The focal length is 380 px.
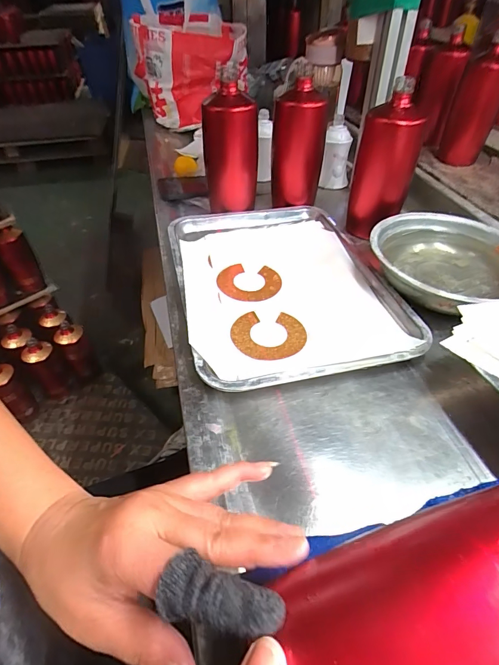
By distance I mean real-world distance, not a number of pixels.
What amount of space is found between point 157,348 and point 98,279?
2.209ft

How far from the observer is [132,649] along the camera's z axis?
18.4 centimetres

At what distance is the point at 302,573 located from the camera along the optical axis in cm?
18.8

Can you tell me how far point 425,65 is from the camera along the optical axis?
2.471ft

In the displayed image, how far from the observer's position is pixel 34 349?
990 mm

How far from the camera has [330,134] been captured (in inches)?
26.91

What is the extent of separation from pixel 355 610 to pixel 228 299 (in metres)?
0.35

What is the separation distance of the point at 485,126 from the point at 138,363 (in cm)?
110.7

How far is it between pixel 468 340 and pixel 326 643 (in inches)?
11.08

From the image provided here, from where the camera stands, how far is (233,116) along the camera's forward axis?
519 millimetres

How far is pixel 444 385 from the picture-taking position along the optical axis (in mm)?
390

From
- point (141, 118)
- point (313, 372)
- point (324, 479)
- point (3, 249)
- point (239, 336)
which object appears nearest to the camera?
point (324, 479)

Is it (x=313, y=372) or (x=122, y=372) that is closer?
(x=313, y=372)

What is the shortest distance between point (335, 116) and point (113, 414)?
906 millimetres

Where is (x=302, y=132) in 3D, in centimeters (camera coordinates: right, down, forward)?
(8.3, -31.3, 59.0)

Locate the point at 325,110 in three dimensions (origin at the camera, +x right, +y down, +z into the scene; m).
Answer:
(0.112, -0.327, 0.554)

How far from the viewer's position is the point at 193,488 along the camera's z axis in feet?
0.81

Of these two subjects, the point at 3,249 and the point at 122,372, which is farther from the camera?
the point at 122,372

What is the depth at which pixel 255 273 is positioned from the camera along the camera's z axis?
0.52 meters

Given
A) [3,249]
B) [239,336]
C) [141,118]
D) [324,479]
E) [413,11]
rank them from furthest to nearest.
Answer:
[141,118]
[3,249]
[413,11]
[239,336]
[324,479]

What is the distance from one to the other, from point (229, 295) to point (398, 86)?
1.151ft

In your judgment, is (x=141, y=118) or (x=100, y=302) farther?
(x=100, y=302)

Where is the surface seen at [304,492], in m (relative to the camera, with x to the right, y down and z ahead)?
(0.044, 0.128, 0.303)
